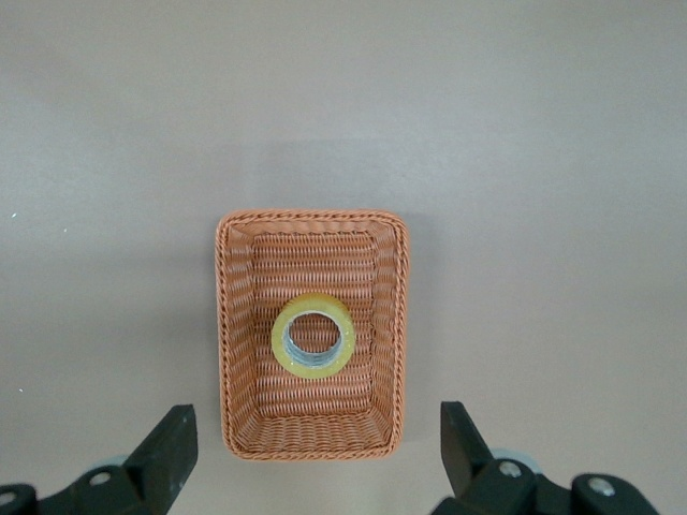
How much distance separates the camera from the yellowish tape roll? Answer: 56.8 cm.
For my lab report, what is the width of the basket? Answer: 23.9 cm.
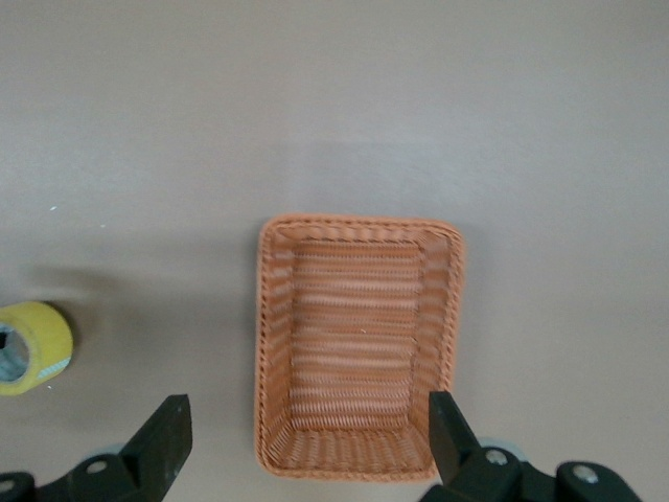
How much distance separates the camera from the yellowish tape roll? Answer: 49.0 cm.
